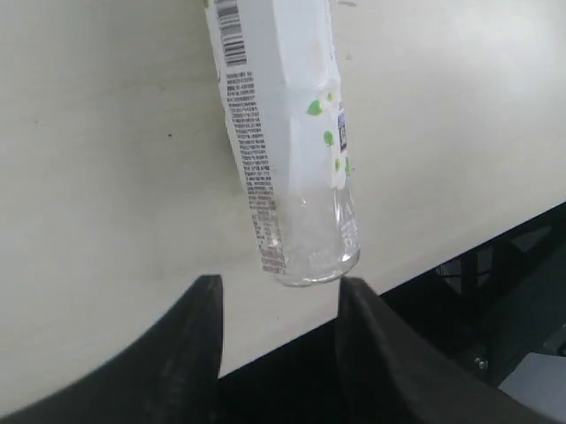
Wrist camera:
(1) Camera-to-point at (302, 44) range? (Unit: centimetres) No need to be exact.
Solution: 21 cm, roughly.
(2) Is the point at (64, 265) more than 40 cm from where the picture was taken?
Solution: no
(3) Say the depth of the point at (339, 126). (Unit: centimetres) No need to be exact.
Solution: Approximately 23 cm.
